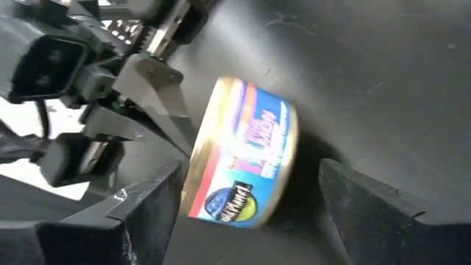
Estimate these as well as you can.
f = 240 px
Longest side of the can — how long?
~75 mm
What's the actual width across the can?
~49 mm
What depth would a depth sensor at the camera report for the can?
~116 mm
